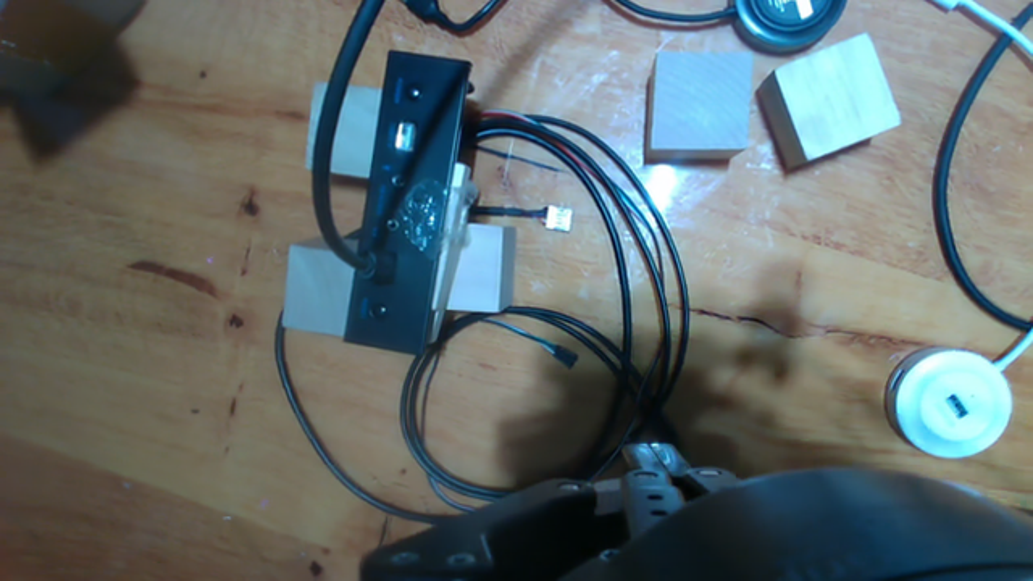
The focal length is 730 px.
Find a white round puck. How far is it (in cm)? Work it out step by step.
Location: (948, 392)
Edges: (949, 351), (949, 457)
Span in pixels = 457 - 351 = 106 px
Real span ≈ 5.9 cm
Depth = focal length × real span / span in pixels = 730 × 5.9 / 106 = 40.6 cm
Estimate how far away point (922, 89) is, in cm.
40.7
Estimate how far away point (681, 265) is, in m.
0.425
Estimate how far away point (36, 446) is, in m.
0.491
